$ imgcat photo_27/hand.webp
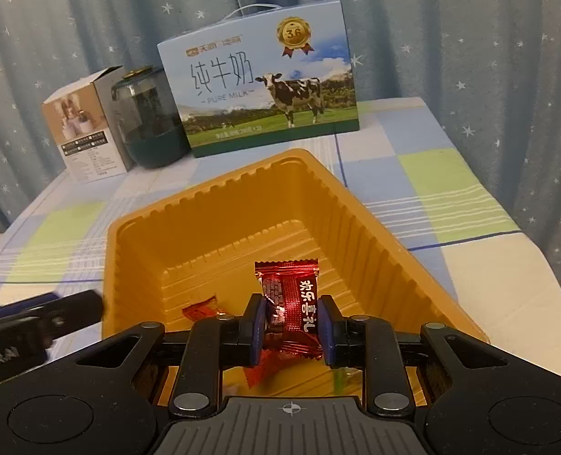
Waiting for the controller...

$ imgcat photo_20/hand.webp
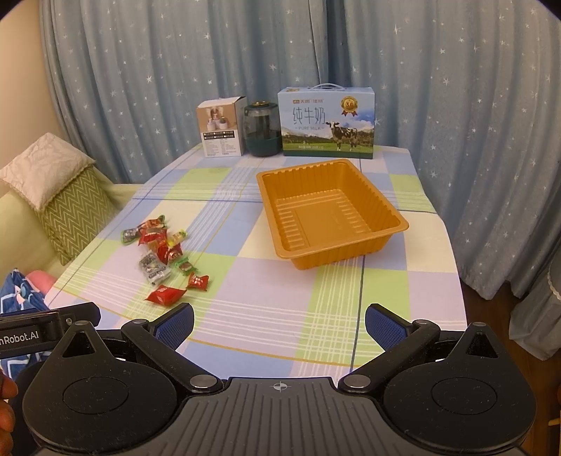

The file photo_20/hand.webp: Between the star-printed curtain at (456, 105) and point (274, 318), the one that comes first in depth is point (274, 318).
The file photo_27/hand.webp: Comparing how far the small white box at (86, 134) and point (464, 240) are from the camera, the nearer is point (464, 240).
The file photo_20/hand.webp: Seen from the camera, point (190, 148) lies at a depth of 111.6 cm.
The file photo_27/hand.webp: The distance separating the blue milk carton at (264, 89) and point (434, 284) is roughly 39.0 cm.
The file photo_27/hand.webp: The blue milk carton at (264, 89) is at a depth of 47.5 cm.
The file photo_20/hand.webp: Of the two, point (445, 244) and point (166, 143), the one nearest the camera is point (445, 244).
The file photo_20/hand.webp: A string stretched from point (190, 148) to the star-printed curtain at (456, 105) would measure 112.0 cm.
